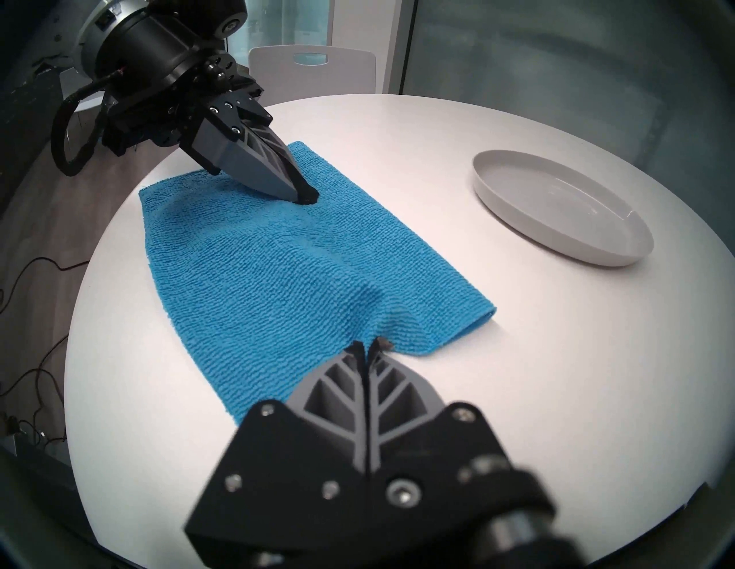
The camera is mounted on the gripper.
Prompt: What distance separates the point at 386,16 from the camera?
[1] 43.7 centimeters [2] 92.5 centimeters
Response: [2]

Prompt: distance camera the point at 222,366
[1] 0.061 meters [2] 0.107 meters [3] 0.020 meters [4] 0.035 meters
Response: [2]

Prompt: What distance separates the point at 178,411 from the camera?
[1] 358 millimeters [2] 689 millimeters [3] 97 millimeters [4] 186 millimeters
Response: [3]

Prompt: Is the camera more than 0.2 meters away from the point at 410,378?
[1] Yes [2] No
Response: [2]

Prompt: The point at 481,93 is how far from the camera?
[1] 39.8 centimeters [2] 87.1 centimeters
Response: [2]

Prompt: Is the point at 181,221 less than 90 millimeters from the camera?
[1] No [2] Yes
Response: [1]

